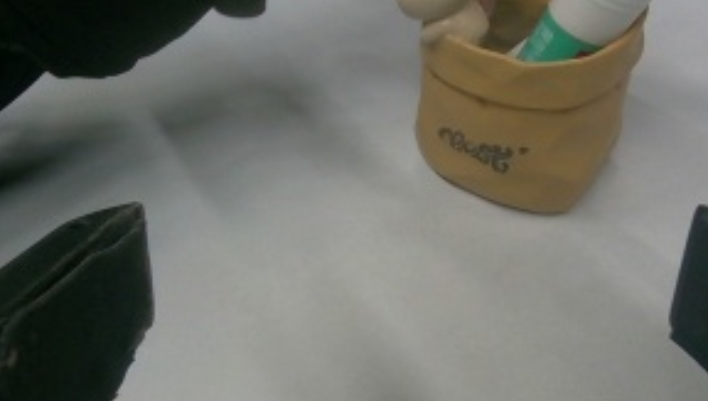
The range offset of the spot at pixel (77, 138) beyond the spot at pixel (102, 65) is 10.2 cm.
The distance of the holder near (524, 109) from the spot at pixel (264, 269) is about 12.6 cm.
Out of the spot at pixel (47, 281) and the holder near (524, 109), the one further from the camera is the holder near (524, 109).
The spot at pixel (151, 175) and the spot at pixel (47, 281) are 24.1 cm apart.
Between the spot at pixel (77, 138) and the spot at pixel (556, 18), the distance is 28.8 cm.
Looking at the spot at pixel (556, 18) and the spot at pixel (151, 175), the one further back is the spot at pixel (151, 175).
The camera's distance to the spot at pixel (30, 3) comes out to 20.0 cm.
